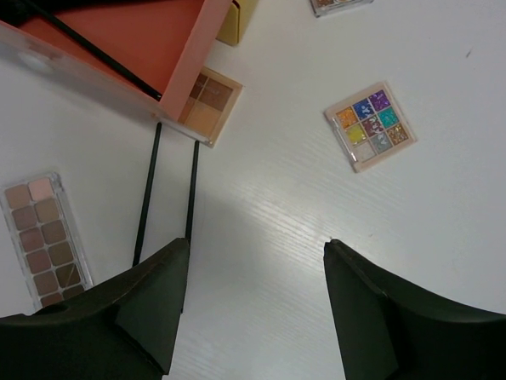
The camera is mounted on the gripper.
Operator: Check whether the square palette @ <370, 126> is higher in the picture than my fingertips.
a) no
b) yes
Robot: b) yes
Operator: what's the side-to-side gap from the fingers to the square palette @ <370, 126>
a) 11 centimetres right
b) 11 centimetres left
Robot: a) 11 centimetres right
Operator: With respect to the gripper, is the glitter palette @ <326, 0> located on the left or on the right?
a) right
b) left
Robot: a) right
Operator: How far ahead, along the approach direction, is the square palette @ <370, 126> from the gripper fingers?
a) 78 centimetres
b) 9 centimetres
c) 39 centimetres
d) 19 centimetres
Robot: d) 19 centimetres
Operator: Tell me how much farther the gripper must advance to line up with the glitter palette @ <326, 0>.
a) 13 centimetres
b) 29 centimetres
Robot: b) 29 centimetres
